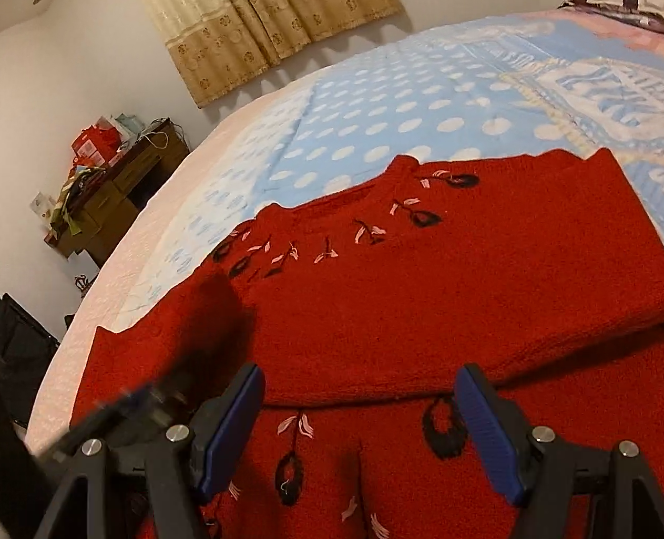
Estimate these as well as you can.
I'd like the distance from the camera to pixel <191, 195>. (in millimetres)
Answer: ~602 millimetres
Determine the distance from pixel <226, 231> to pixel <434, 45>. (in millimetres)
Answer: ~726 millimetres
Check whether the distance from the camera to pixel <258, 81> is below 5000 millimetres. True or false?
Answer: true
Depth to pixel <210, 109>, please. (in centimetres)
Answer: ~209.9 centimetres
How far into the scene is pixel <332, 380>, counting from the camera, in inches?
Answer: ~6.4 inches
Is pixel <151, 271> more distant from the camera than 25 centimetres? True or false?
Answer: true
